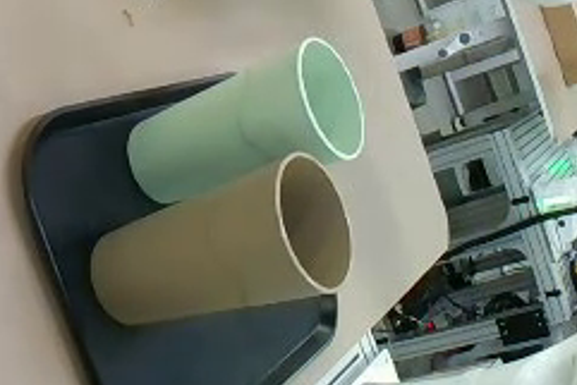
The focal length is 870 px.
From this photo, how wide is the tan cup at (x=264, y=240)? About 71 millimeters, judging by the image.
